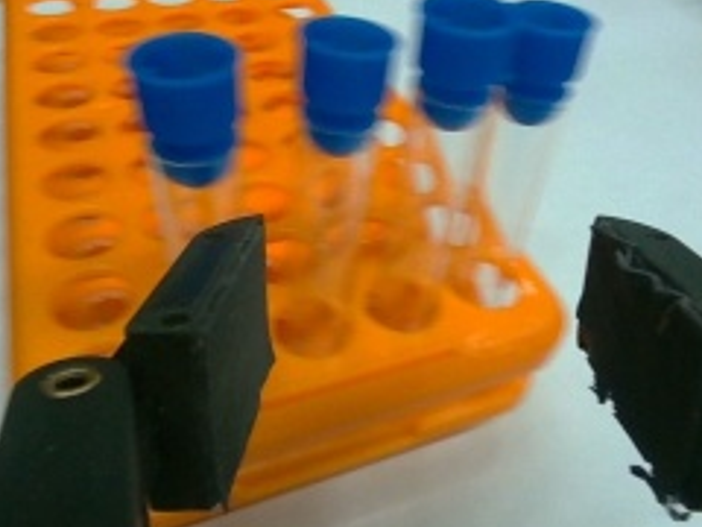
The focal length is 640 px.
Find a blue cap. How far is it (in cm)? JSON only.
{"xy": [185, 62], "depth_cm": 9.4}
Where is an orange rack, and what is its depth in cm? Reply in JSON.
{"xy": [358, 405], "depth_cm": 13.8}
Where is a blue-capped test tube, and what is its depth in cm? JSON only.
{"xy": [349, 45], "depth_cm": 10.4}
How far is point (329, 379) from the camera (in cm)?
13.6
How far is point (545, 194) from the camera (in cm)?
26.7
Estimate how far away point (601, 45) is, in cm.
37.4
